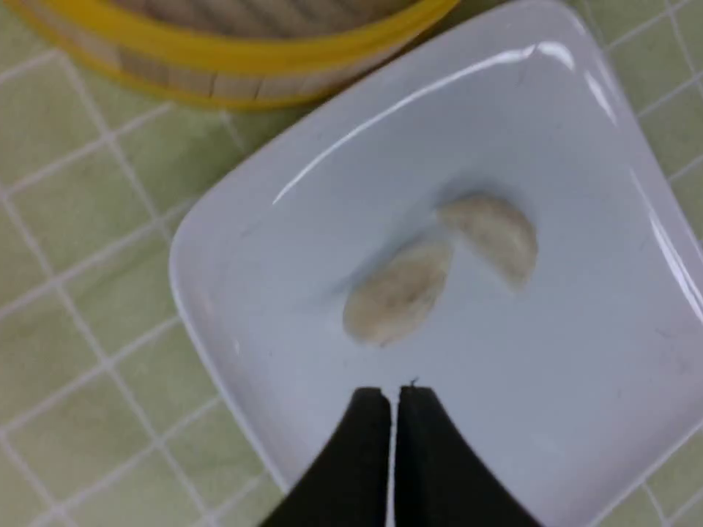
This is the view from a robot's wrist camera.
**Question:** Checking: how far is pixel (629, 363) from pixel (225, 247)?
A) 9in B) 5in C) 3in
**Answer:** A

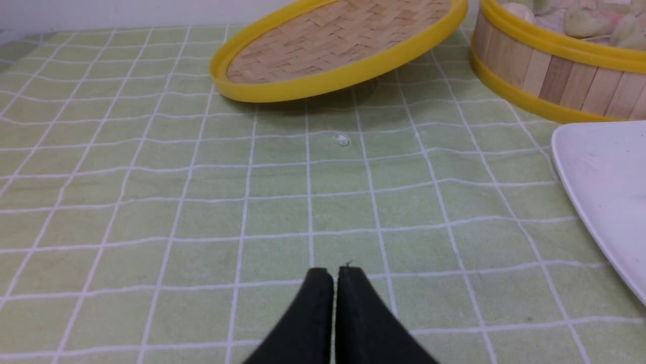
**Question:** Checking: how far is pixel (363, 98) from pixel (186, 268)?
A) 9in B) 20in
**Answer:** A

